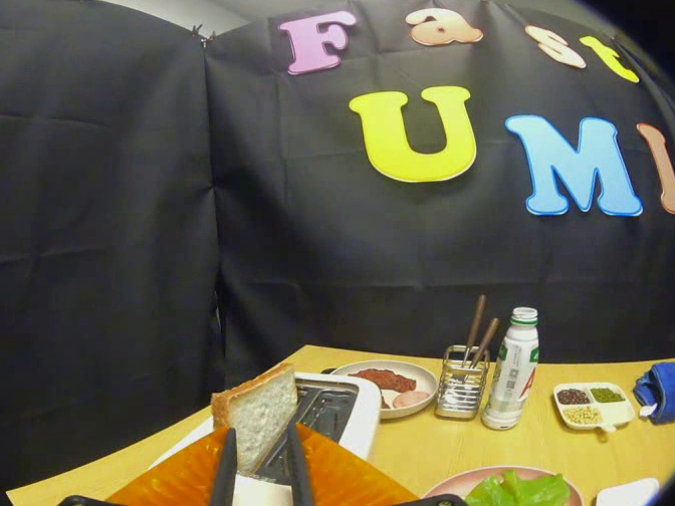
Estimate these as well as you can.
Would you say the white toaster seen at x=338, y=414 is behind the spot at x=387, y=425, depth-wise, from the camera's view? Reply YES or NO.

NO

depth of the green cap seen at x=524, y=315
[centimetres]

Looks like 37.7 cm.

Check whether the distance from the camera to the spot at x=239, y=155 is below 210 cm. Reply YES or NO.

YES

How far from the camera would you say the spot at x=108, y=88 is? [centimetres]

The depth is 62.4 cm.

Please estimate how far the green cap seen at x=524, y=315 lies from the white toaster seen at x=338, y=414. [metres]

My estimate is 0.300 m.

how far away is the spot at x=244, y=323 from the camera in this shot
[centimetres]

About 91.3 cm.

